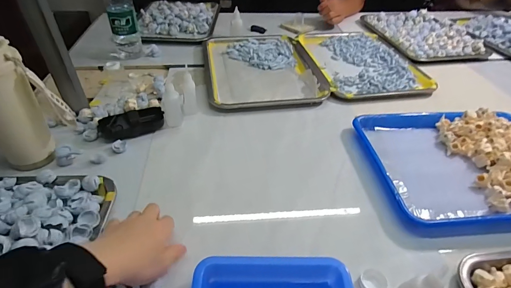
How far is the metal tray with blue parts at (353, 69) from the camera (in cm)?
79.0
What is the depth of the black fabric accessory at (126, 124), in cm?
54.2
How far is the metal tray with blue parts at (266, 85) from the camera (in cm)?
75.0
